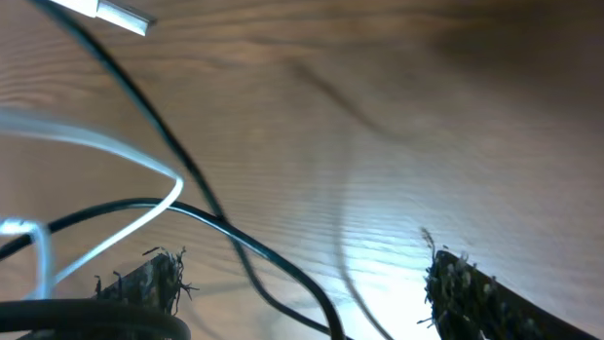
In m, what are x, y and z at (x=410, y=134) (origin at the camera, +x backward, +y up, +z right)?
(-0.202, 0.022, 0.069)

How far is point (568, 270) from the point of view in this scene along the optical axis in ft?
0.567

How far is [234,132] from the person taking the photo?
0.264m

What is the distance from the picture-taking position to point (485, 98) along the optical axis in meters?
0.182

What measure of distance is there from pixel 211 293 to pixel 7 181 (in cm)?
39.9

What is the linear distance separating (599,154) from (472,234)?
0.074 metres

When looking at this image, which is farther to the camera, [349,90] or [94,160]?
[94,160]

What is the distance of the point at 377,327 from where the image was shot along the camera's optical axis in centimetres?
22.5

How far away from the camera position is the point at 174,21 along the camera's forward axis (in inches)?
11.08

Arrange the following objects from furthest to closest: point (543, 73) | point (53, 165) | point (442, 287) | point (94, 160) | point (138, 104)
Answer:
point (53, 165) > point (94, 160) > point (138, 104) > point (543, 73) > point (442, 287)

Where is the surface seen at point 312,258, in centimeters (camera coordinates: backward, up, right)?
(-24.3, -6.8, 0.8)

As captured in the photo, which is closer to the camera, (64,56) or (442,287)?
(442,287)

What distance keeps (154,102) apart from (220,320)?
0.708 ft

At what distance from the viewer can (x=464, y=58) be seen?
185 millimetres

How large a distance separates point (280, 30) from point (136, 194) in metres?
0.224

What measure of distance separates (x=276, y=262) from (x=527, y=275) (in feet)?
0.556

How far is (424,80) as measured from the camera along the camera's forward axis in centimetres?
19.5

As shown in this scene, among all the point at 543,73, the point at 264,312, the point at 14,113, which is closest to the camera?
the point at 543,73

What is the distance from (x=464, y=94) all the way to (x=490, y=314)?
154 mm

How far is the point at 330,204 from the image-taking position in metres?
0.232

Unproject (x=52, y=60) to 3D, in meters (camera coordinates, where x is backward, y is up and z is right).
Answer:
(-0.375, 0.132, -0.303)

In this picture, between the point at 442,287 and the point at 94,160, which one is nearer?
the point at 442,287

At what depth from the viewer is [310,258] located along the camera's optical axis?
244 millimetres
